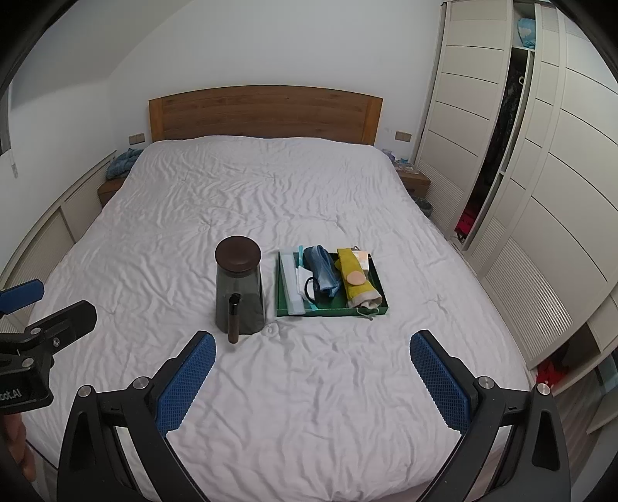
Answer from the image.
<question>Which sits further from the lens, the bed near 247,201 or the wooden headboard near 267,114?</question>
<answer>the wooden headboard</answer>
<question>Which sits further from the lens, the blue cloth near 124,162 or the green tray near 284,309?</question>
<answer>the blue cloth</answer>
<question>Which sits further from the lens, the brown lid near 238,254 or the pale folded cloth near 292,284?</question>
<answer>the pale folded cloth</answer>
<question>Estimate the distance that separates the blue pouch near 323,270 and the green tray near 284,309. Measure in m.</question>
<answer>approximately 0.150m</answer>
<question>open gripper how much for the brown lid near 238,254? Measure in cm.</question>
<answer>approximately 8.6cm</answer>
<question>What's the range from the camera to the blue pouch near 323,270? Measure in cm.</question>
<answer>approximately 64.4cm</answer>
